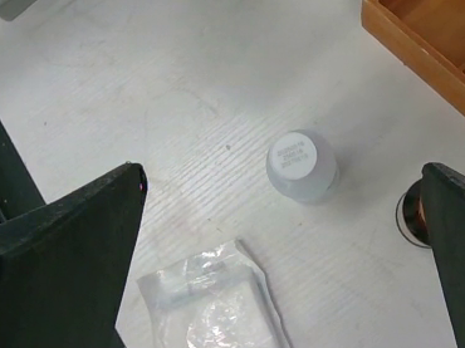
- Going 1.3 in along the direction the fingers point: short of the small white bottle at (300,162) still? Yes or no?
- Yes
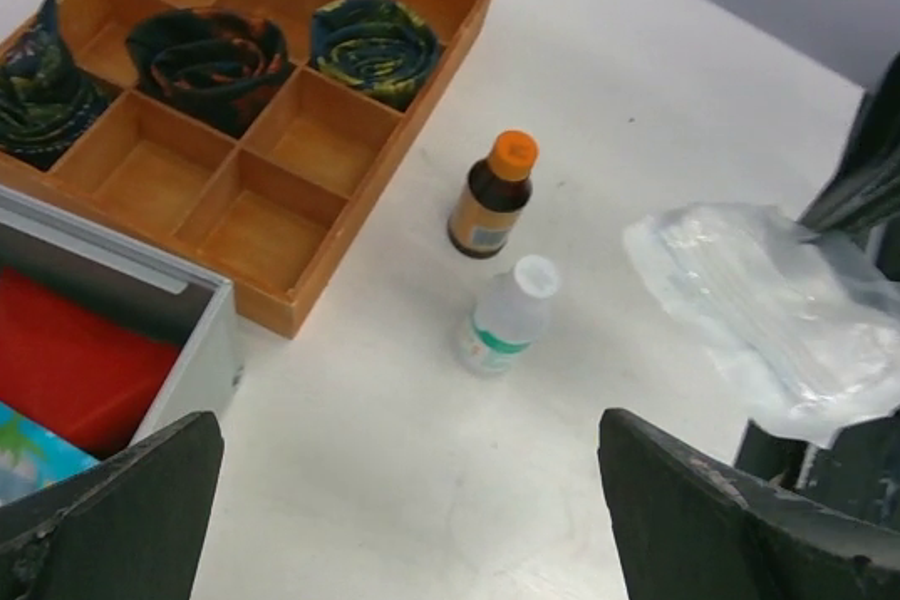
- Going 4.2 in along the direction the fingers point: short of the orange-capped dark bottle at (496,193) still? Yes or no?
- Yes
